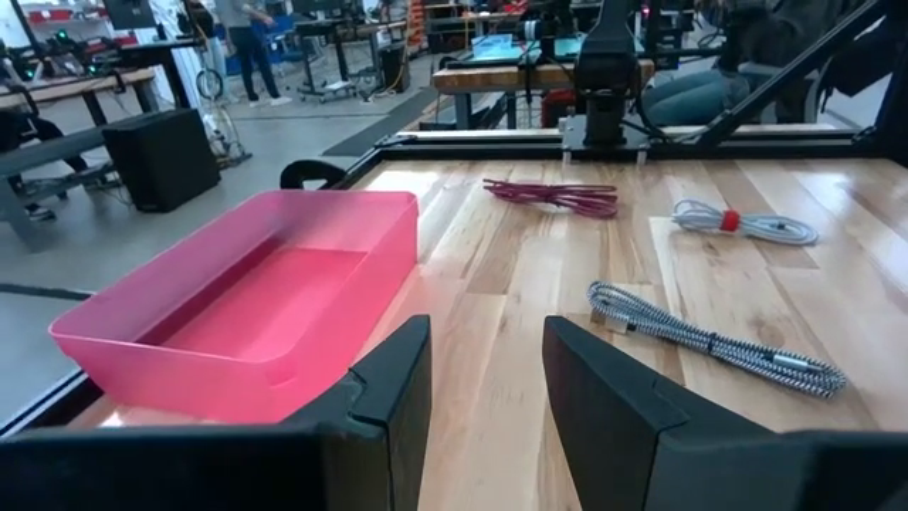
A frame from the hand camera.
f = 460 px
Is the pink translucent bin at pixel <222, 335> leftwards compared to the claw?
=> Yep
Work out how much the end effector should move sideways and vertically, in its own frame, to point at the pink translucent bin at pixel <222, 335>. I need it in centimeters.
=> 20.6 centimeters to the left / 13.3 centimeters down.
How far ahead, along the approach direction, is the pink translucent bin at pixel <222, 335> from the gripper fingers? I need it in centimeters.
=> Approx. 23.7 centimeters.
